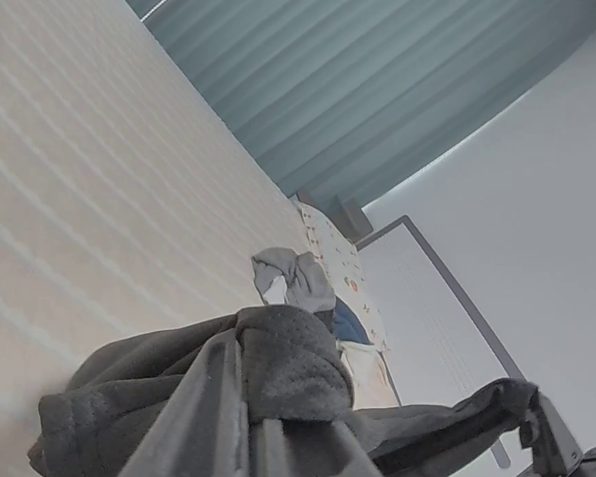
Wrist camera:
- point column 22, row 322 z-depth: 0.29 meters.
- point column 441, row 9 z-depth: 1.63 meters.
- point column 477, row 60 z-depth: 1.83 meters.
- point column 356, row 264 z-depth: 1.80 meters.
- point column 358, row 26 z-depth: 1.62 meters.
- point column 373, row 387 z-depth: 1.24 meters.
